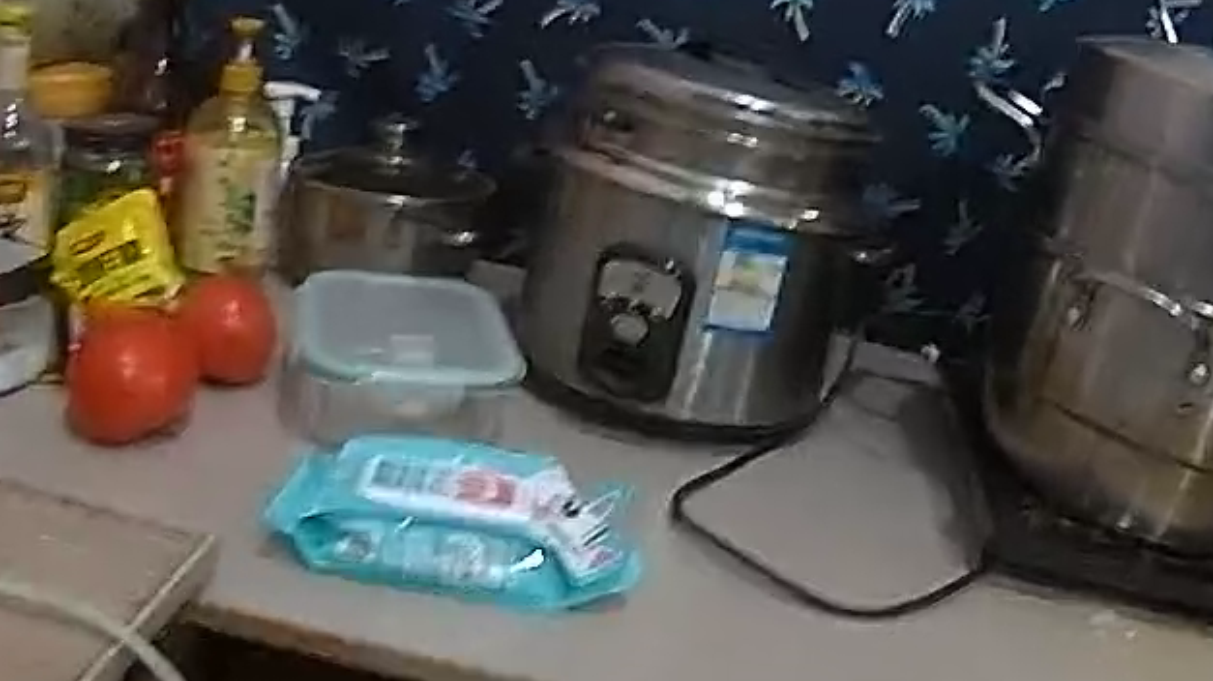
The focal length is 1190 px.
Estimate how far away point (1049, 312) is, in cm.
77.5
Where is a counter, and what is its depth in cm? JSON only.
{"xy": [875, 656], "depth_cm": 67.0}
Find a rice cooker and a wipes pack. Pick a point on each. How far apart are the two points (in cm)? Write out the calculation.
Rice cooker: at (681, 269), depth ≈ 79.5 cm
Wipes pack: at (449, 521), depth ≈ 62.7 cm
Offset across the image ≈ 21.0 cm
Depth offset = 79.5 - 62.7 = 16.8 cm
Straight-line distance = sqrt(offset across the image^2 + depth offset^2) = sqrt(21.0^2 + 16.8^2) = 26.9 cm
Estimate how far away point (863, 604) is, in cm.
71.6
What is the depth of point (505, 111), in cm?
106.8
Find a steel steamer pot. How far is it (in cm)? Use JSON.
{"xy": [1204, 289], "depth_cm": 70.3}
